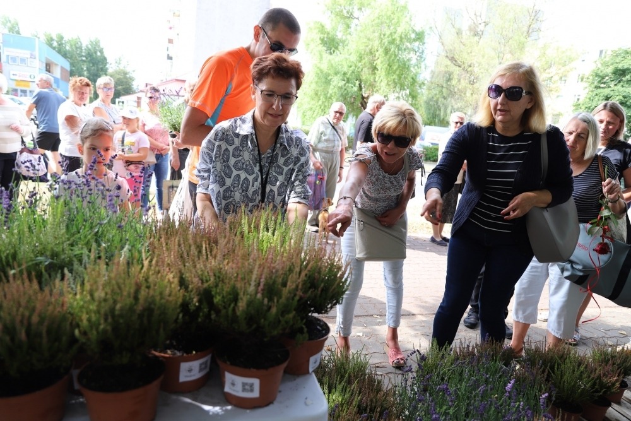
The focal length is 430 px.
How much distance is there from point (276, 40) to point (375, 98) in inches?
185

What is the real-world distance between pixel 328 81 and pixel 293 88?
84.2 feet

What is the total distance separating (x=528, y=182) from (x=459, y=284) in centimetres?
75

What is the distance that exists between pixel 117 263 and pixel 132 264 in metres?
0.15

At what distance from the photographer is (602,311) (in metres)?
5.25

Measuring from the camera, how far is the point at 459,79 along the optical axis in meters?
32.3

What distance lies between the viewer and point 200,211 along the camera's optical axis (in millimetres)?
2219

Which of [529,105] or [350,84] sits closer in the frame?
[529,105]

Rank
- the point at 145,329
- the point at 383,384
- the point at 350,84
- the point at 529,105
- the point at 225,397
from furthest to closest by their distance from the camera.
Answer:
the point at 350,84, the point at 383,384, the point at 529,105, the point at 225,397, the point at 145,329

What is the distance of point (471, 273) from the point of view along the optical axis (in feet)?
9.04

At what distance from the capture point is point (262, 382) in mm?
1228

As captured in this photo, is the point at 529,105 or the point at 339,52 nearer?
the point at 529,105

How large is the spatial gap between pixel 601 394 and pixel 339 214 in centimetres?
213

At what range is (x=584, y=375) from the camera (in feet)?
8.84

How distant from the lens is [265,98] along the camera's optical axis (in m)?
2.21

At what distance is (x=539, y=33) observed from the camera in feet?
98.3

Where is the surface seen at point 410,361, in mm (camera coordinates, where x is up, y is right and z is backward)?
(-1239, 780, -3564)

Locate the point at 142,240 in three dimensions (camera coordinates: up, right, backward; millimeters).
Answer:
(-106, -604, -1512)

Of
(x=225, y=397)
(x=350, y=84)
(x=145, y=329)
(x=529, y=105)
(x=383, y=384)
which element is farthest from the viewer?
(x=350, y=84)

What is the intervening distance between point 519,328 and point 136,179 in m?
3.29

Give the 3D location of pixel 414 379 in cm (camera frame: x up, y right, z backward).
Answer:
(-97, 57, -250)

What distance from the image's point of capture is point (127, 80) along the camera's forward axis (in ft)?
233

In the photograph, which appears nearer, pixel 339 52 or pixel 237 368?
pixel 237 368
